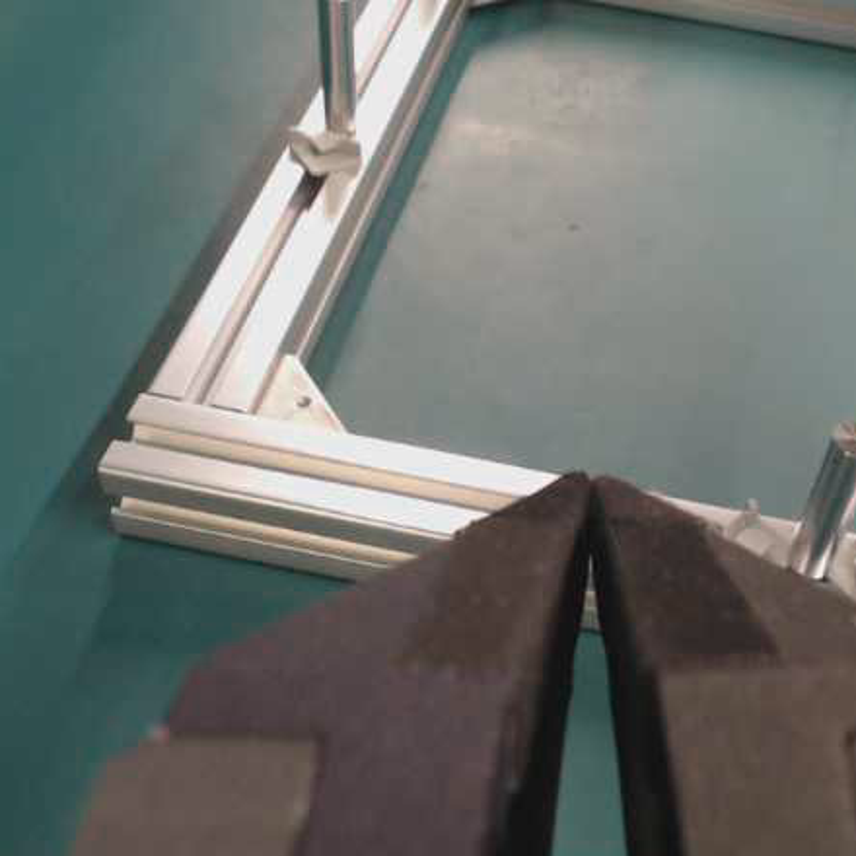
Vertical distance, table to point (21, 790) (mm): 0
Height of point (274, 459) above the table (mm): 22
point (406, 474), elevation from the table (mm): 23
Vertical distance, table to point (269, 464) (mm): 21
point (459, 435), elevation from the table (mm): 0
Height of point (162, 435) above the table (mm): 24
